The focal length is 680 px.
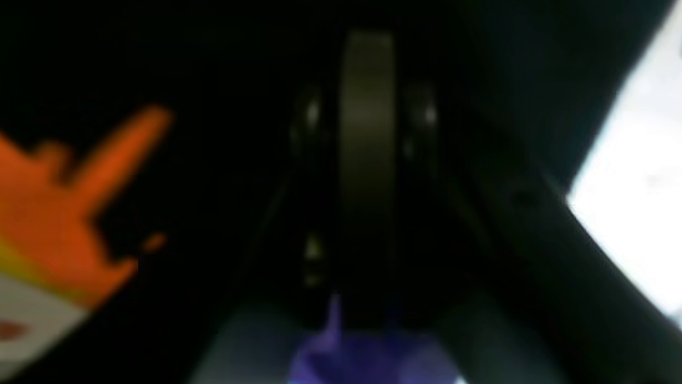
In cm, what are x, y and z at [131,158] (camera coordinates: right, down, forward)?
(-4.1, -0.7, 13.8)

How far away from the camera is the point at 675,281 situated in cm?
14.4

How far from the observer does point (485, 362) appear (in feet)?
0.266

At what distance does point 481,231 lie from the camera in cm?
7.8

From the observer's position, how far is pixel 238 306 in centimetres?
7.0

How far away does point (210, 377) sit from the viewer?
6.5 centimetres

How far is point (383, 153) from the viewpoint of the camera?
9.0 centimetres

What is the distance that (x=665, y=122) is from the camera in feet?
0.435

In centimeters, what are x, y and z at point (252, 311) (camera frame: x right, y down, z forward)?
(-0.9, 1.3, 7.5)

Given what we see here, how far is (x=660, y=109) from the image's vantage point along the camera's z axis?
13.2 cm

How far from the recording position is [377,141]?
0.089 meters

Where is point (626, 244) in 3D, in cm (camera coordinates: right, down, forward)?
(6.1, 1.1, 14.2)
